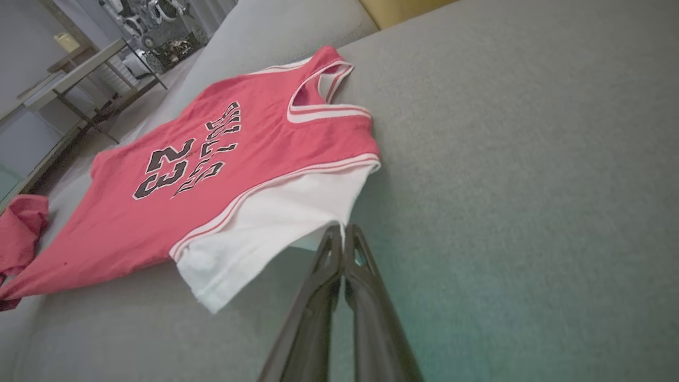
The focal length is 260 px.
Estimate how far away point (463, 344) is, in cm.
13.8
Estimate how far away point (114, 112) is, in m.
2.103
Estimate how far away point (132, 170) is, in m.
0.347
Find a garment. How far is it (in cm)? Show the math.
Location: (258, 139)
Opposite edges: (65, 288), (361, 107)
Apparent size = √((361 - 65)² + (288 - 107)²) = 347 px
True size ≈ 32.9 cm
Distance from the camera = focal length · true size / apparent size = 260 · 32.9 / 347 = 24.7 cm
